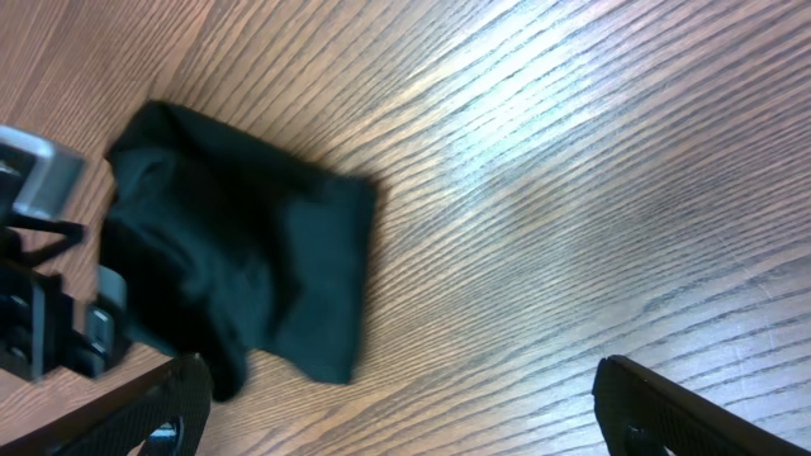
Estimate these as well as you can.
The distance separating the black fabric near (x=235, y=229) from the fingertips is 8.6 inches.
